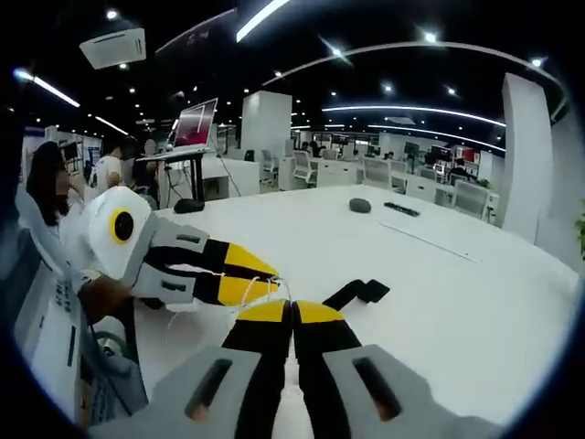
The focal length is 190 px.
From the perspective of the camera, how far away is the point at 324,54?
2417 millimetres

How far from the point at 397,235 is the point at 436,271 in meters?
0.166

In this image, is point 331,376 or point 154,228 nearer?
point 331,376

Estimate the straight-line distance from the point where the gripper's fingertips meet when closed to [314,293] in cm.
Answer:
13.3

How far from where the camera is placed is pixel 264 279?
15.1 centimetres

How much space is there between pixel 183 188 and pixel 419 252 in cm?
190.4

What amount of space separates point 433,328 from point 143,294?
1.058 ft

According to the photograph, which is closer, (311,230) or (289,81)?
(311,230)

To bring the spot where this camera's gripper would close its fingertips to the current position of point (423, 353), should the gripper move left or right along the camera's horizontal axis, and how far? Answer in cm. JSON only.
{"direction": "right", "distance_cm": 13.7}

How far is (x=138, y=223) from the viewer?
12.2 cm

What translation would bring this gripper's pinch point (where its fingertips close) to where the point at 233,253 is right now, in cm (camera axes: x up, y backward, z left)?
(2.5, -2.6, 5.9)

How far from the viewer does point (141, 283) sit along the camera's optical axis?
0.119 m

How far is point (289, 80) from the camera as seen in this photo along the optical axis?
376.5cm

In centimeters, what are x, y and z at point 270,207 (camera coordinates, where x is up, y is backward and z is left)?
(3.4, -61.1, 6.7)

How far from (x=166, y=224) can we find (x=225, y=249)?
6.8 cm

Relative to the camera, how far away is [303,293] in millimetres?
250

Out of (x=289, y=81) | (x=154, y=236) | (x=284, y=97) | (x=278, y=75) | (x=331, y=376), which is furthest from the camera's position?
(x=284, y=97)

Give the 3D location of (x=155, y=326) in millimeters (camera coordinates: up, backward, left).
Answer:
(-126, -157, 157)

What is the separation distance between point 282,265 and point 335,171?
9.043 ft

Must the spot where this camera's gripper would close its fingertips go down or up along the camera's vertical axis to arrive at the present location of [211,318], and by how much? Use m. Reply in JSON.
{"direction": "down", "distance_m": 0.063}

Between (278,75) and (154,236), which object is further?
(278,75)

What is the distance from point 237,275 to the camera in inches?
6.03

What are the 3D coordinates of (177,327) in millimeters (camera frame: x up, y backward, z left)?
(-125, -165, 128)

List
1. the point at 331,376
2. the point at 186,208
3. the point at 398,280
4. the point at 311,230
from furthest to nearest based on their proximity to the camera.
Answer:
the point at 186,208 > the point at 311,230 > the point at 398,280 > the point at 331,376

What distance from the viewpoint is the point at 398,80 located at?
8.831 feet

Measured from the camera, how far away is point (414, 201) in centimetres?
86.4

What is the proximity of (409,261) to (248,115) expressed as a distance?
505.2 cm
